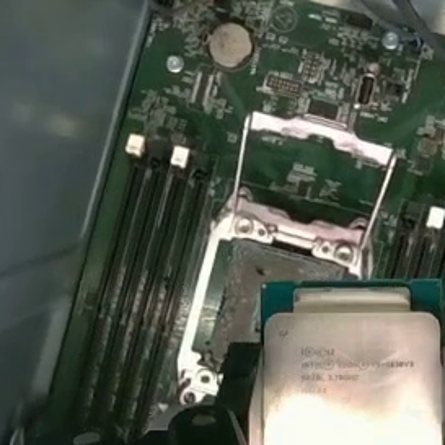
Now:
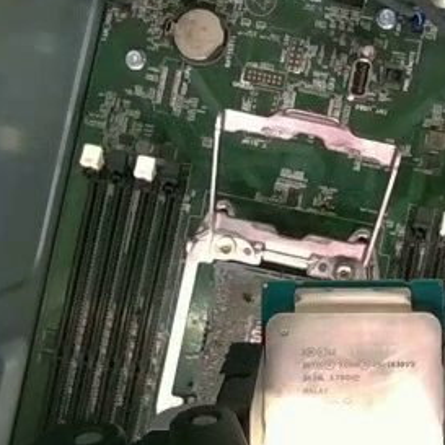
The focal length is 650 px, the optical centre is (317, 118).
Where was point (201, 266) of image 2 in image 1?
[221, 242]
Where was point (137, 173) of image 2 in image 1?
[173, 161]
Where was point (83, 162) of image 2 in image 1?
[128, 149]
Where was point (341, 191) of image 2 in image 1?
[344, 185]
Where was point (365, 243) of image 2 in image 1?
[363, 230]
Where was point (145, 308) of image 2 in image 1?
[173, 276]
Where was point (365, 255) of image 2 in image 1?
[362, 240]
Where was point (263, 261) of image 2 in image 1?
[275, 241]
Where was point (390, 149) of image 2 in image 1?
[388, 151]
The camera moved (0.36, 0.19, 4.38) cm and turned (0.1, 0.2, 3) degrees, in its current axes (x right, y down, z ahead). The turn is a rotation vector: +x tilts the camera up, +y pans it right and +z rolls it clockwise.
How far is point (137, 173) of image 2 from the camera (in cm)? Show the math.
In image 1: (173, 161)
Lens distortion: small
Corrected for the turn = (173, 161) rotated by (-0.1, -0.2, -3) degrees = (173, 170)
Shift in x = 173 - 137 = 36 px
Pixels from centre = 173 - 317 = -144 px
Depth = (focal length * move right - pixels from centre * move ahead) / shift = (650 * 0.36 - (-144) * 4.38) / 36 = (234 - (-630.72)) / 36 = 864.72 / 36 = 24.0 cm
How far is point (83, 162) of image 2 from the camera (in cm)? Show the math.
In image 1: (128, 149)
Lens distortion: small
Corrected for the turn = (128, 149) rotated by (-0.1, -0.2, -3) degrees = (127, 160)
Shift in x = 127 - 83 = 44 px
Pixels from centre = 127 - 317 = -190 px
Depth = (focal length * move right - pixels from centre * move ahead) / shift = (650 * 0.36 - (-190) * 4.38) / 44 = (234 - (-832.2)) / 44 = 1066.2 / 44 = 24.2 cm
